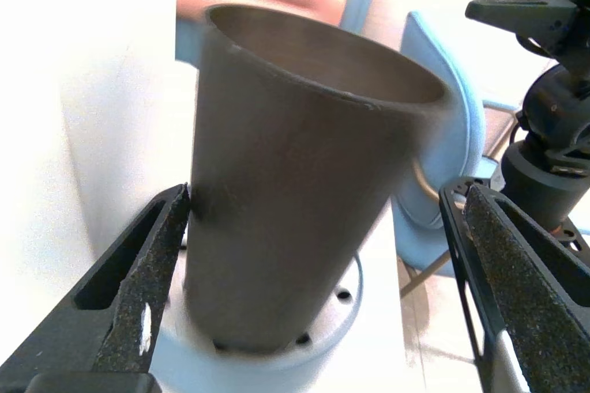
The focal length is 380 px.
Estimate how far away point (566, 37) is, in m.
0.287
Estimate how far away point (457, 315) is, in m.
1.231
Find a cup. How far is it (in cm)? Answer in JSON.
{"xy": [292, 191], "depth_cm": 10.8}
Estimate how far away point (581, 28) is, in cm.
27.4
